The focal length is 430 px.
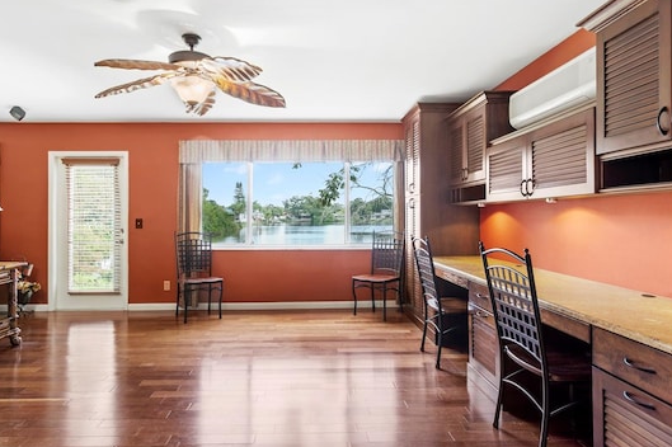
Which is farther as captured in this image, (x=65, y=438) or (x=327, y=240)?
(x=327, y=240)

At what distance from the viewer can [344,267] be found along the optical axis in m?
5.62

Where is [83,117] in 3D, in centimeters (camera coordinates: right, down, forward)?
(-310, -130, 516)

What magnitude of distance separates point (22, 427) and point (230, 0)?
2736 mm

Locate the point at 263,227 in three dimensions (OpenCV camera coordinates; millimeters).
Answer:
(-961, 55, 5665)

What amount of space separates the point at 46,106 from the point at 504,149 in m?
4.73

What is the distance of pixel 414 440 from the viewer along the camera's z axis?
2359mm

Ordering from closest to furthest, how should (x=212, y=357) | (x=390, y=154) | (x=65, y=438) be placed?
(x=65, y=438) → (x=212, y=357) → (x=390, y=154)

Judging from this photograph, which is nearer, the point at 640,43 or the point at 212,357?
the point at 640,43

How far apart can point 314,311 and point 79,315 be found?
2851 millimetres

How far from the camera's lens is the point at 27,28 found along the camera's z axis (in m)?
2.76

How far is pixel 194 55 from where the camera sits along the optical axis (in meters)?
2.79

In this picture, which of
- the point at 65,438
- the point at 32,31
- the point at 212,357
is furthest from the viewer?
the point at 212,357

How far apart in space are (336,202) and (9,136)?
167 inches

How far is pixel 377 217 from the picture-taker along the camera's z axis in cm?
572

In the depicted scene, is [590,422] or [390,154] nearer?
[590,422]

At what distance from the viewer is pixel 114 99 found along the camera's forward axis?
176 inches

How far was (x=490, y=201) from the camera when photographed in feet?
12.1

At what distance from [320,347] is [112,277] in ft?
10.5

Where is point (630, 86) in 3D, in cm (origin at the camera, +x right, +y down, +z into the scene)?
(135, -63, 200)

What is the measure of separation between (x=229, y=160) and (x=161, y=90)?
143cm

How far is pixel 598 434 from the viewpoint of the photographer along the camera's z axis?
184 cm

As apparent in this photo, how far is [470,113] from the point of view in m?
4.00
